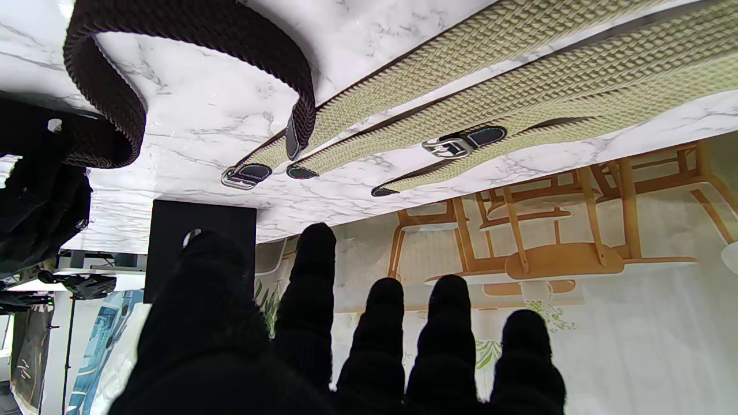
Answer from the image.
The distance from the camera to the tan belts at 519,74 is 8.5 inches.
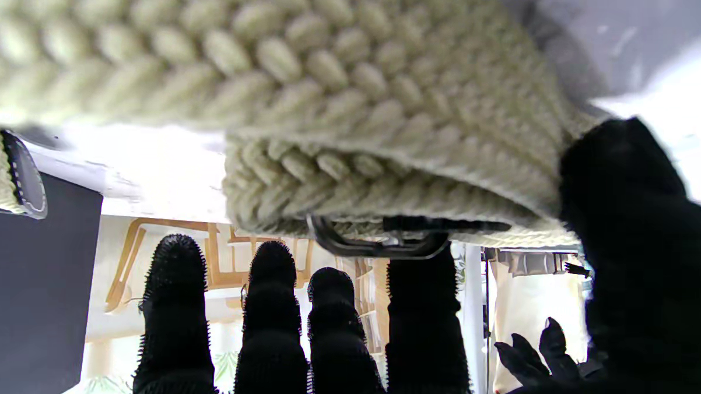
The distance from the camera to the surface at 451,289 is 4.0 inches.
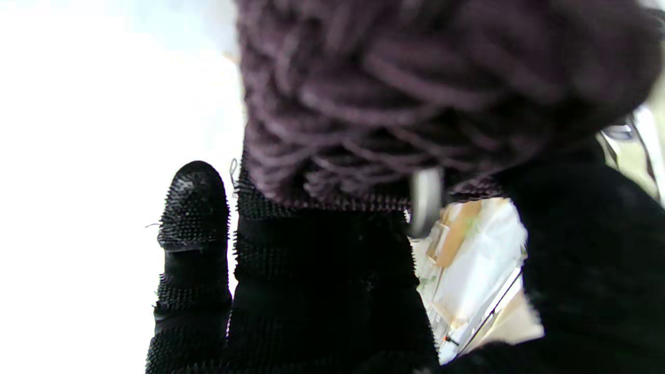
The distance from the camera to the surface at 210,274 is 3.9 inches.
